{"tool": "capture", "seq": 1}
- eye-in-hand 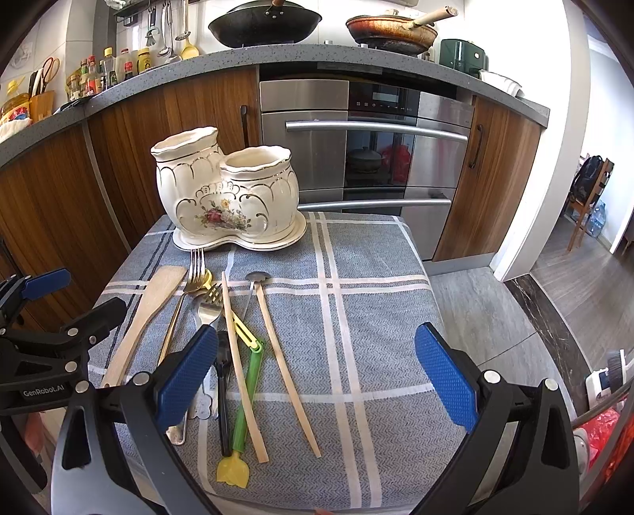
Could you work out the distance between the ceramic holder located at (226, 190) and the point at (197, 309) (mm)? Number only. 131
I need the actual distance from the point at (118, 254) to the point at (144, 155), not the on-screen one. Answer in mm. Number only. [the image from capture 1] 308
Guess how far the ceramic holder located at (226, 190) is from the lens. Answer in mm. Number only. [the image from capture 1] 243
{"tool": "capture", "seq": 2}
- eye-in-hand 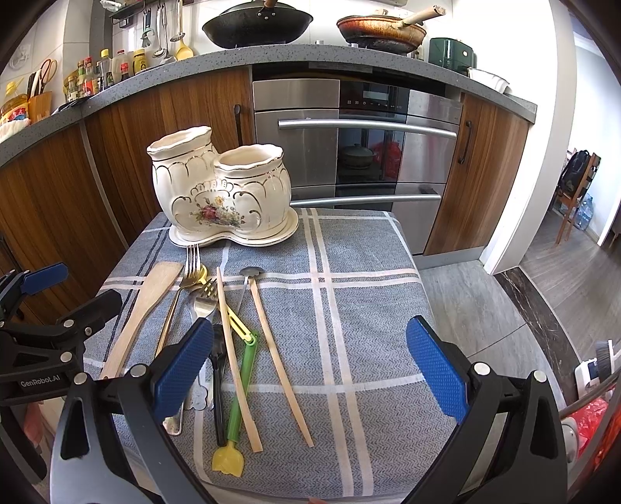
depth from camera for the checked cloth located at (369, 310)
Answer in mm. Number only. 235
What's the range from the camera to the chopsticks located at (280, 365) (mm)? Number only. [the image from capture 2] 191
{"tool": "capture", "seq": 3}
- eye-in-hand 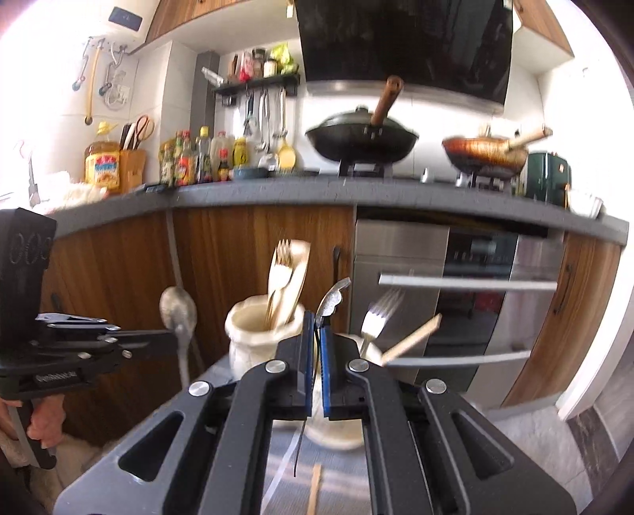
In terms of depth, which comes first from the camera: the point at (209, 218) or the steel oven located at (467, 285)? steel oven located at (467, 285)
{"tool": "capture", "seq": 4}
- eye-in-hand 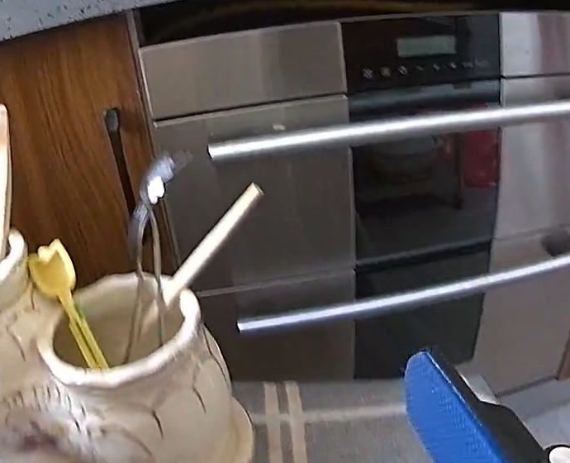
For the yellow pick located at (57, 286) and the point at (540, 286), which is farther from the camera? point at (540, 286)
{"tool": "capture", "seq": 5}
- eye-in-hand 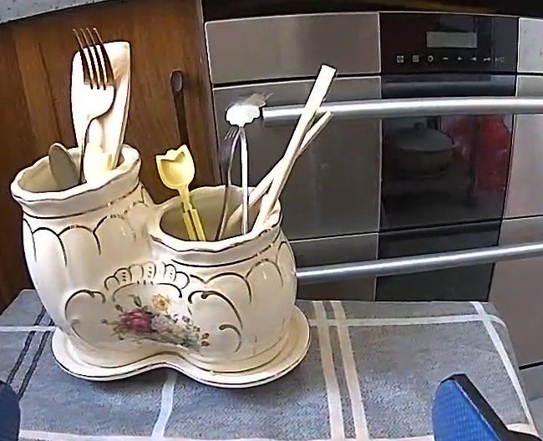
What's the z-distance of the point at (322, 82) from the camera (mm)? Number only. 279
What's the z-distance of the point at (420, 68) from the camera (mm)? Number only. 587
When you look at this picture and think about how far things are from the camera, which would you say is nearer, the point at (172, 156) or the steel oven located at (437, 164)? point at (172, 156)
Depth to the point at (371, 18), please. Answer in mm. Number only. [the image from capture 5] 556
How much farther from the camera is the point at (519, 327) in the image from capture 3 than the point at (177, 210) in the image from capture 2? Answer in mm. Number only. 222
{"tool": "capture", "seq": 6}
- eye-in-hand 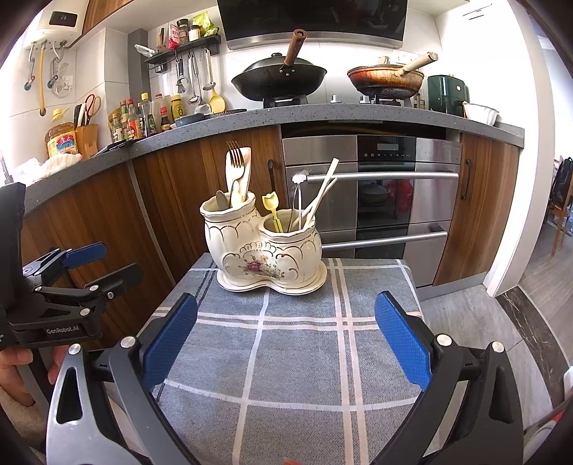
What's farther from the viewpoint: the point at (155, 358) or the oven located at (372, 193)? oven located at (372, 193)
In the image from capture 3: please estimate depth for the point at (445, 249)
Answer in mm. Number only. 464
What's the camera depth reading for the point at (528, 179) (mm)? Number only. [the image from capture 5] 667
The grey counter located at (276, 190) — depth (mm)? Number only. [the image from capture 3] 465
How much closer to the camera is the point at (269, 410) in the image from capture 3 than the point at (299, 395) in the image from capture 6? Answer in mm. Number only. 134
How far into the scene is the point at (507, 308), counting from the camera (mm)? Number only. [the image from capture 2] 781
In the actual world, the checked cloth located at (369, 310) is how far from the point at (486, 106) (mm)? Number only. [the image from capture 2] 783
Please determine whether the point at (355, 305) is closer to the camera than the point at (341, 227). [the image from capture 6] Yes.
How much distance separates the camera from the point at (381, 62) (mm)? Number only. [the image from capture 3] 699
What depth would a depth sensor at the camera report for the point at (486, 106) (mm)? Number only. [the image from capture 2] 491
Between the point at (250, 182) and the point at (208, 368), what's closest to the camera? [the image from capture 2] point at (208, 368)
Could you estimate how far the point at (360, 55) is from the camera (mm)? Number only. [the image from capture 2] 382
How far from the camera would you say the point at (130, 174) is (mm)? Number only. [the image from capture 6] 550
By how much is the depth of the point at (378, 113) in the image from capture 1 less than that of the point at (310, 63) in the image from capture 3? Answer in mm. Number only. 249
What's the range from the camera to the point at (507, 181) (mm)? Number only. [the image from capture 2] 705
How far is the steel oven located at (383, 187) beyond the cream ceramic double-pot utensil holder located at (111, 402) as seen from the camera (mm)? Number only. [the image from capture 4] 360
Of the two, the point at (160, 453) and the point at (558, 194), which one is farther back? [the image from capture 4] point at (558, 194)
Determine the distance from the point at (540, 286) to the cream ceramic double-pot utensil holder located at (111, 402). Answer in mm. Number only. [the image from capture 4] 658
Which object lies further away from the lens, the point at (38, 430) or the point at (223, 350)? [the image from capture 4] point at (223, 350)
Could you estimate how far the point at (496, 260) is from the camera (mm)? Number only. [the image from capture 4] 646
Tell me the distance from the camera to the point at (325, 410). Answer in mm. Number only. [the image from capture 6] 176
